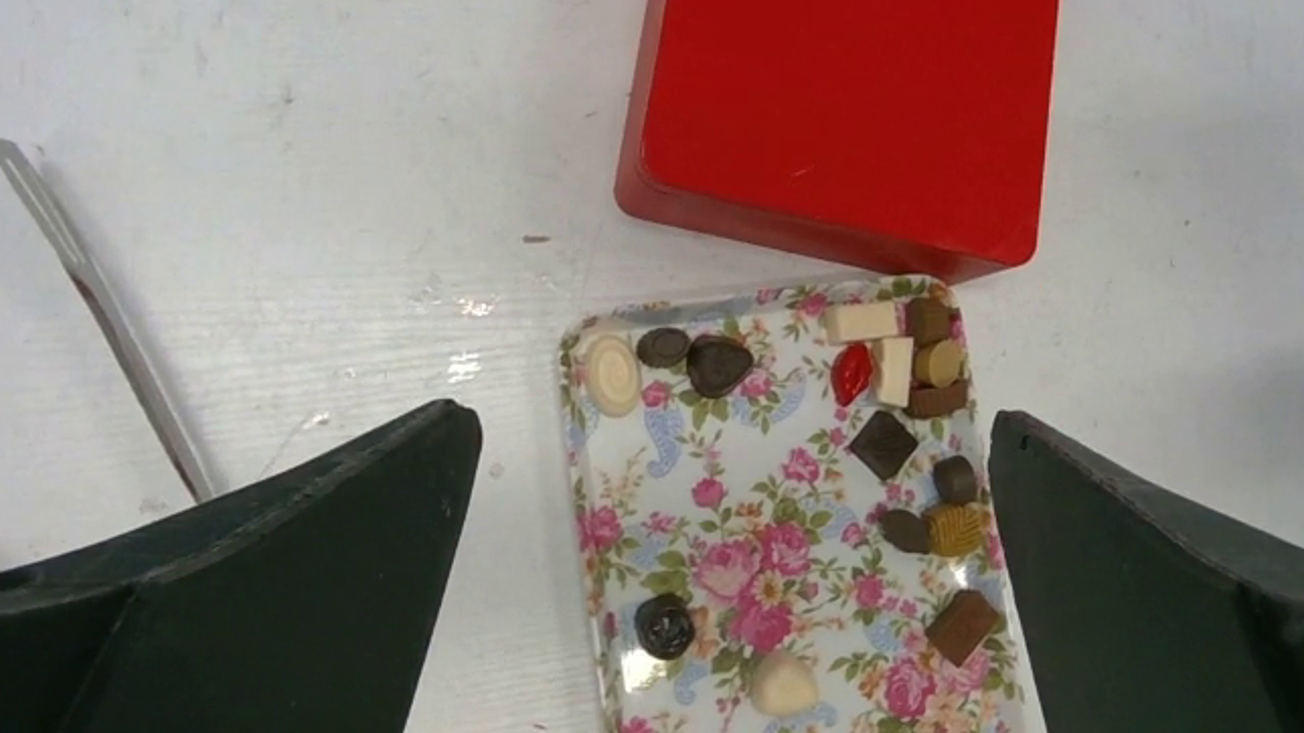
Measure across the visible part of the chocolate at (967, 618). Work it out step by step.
Actual size: about 3.5 cm
Opposite edges: (939, 653), (983, 600)
Size in pixels = sqrt((983 - 939)^2 + (653 - 600)^2) = 69 px
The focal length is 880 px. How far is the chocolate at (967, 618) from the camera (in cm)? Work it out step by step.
Depth = focal length * actual size / size in pixels = 880 * 3.5 / 69 = 44.6 cm
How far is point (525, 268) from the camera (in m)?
0.417
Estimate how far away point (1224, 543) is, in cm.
8.7
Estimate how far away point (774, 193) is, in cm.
38.9
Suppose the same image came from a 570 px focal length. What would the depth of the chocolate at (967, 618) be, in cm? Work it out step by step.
Depth = focal length * actual size / size in pixels = 570 * 3.5 / 69 = 28.9 cm
